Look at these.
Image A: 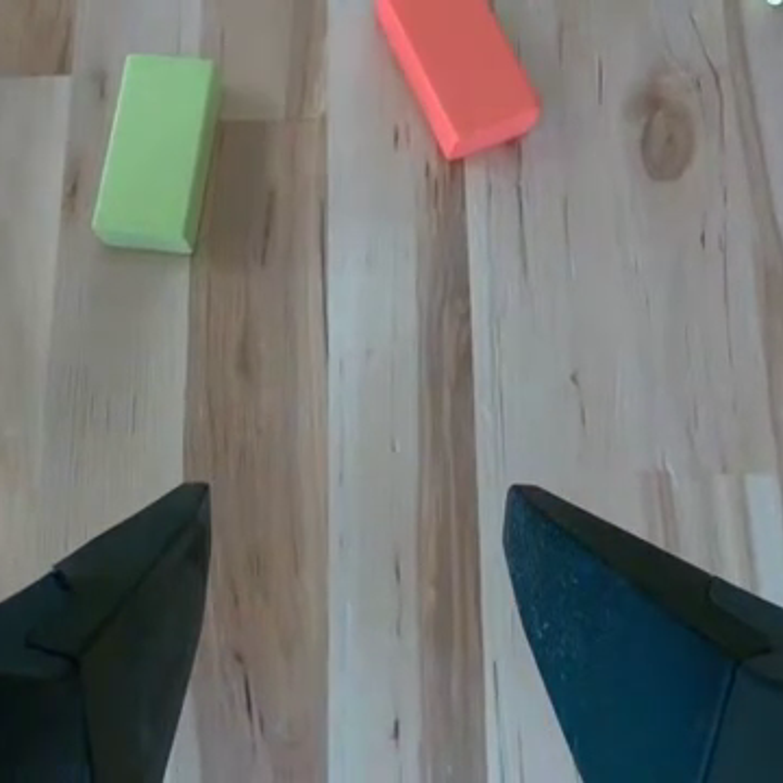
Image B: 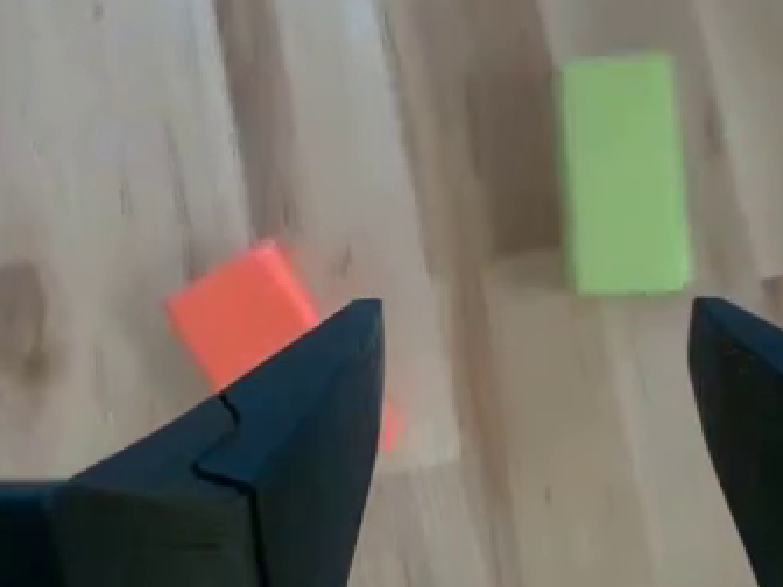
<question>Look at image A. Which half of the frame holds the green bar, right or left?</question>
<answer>left</answer>
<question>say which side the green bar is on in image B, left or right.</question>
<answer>right</answer>
